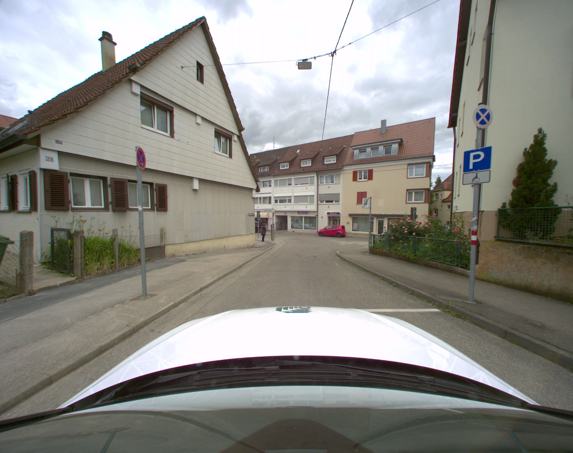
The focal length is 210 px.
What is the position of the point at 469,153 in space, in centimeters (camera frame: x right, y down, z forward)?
(343, -135, 410)

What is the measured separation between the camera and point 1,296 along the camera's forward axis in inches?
146

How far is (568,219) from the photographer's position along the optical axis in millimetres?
4555

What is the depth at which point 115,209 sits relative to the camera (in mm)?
7015

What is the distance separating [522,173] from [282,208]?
3095cm

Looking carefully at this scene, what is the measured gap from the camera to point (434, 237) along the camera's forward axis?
7.30m

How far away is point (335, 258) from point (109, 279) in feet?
29.6

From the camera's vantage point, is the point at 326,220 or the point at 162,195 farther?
the point at 326,220

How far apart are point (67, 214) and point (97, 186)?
1356 millimetres

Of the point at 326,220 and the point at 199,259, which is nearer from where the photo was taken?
the point at 199,259

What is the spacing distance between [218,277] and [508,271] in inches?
279

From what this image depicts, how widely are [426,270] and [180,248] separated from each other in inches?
368

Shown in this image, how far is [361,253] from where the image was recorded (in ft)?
42.4

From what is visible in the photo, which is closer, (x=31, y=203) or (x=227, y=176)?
(x=31, y=203)

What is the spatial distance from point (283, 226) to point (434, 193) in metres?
28.6

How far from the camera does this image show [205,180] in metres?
10.3

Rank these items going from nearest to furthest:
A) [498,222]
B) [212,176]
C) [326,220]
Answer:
[498,222], [212,176], [326,220]

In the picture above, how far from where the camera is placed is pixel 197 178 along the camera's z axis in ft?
32.0

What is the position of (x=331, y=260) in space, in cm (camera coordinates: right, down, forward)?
(200, 168, 1050)

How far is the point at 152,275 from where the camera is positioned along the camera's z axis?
238 inches

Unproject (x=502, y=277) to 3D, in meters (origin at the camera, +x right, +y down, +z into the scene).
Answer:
(4.91, 1.19, 4.97)

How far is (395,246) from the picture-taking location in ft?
32.9

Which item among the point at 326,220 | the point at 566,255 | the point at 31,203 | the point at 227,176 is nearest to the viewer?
the point at 566,255
